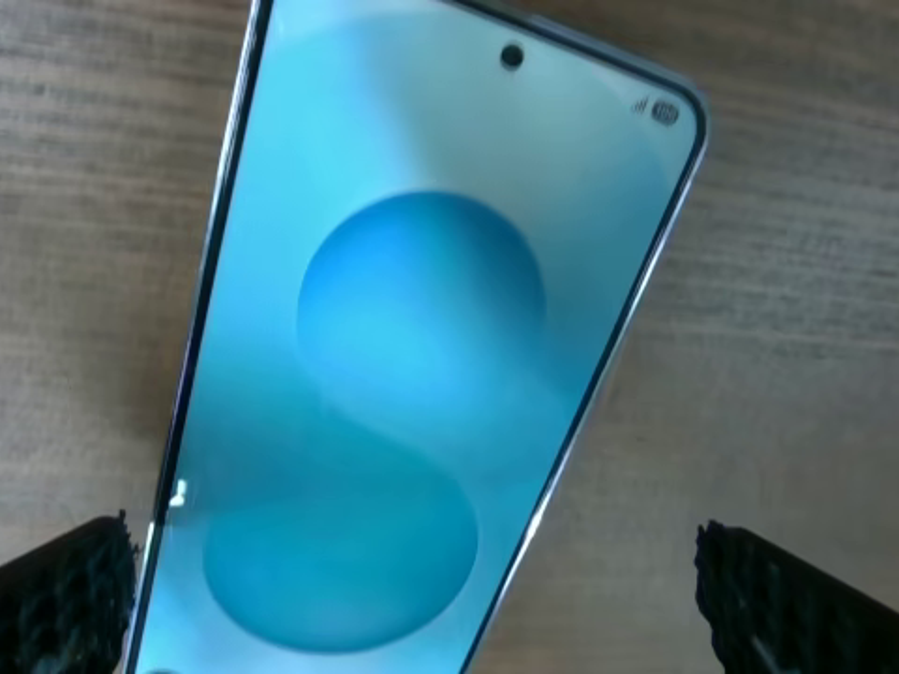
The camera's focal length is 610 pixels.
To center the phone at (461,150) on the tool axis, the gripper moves 0.006 m to the right and 0.057 m up.
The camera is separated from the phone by 0.091 m.
